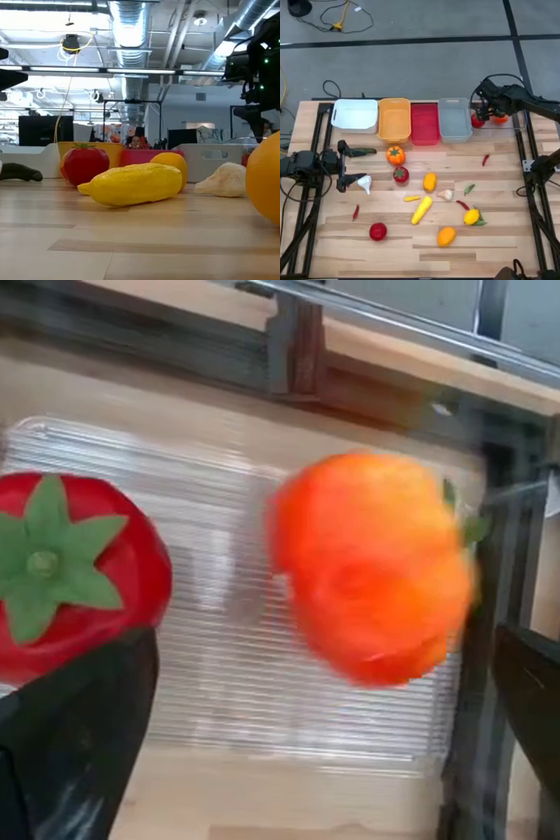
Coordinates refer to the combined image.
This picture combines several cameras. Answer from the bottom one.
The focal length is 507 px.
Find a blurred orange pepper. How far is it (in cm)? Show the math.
Location: (373, 566)
Endpoints: (330, 455), (420, 677)
Size in the image = sqrt((420 - 330)**2 + (677 - 455)**2) = 240 px
True size ~ 8.2 cm
Depth = focal length * true size / size in the image = 507 * 8.2 / 240 = 17.3 cm
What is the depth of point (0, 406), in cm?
18.9
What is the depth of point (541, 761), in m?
0.090
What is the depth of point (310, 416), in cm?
22.0
